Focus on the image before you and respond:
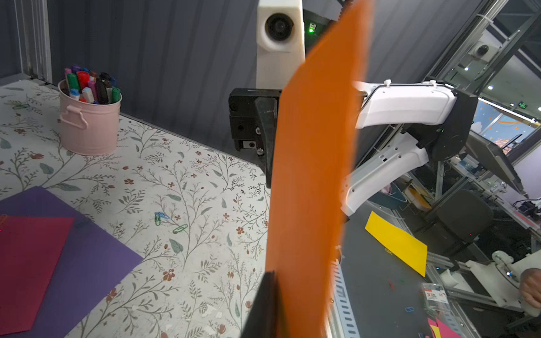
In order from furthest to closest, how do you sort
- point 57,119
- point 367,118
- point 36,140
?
point 57,119
point 36,140
point 367,118

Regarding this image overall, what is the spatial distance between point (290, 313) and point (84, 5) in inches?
29.77

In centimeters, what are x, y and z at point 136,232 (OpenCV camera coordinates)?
(-23.4, 10.4, 39.1)

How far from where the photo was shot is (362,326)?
44.9cm

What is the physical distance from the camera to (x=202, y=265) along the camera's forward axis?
39.9cm

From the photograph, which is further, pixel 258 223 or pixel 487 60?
pixel 487 60

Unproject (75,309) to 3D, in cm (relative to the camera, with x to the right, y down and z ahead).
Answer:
(-24.7, 16.7, 28.9)

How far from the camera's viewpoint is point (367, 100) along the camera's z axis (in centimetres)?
31.3

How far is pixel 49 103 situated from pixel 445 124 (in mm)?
837

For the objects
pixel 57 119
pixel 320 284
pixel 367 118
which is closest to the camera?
pixel 320 284

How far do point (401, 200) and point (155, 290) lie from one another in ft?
2.988

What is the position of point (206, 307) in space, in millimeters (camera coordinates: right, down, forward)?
(-101, 206, 353)

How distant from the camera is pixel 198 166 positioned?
1.907 ft

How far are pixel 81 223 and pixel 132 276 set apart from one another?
0.394ft

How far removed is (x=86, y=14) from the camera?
1.727 ft

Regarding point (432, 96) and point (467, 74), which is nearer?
point (432, 96)

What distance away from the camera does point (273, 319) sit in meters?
0.077

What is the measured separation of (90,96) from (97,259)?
0.883 feet

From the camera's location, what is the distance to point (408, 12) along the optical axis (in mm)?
535

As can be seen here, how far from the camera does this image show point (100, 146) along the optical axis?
45.8cm

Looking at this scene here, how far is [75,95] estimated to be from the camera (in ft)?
1.268

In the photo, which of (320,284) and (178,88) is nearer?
(320,284)
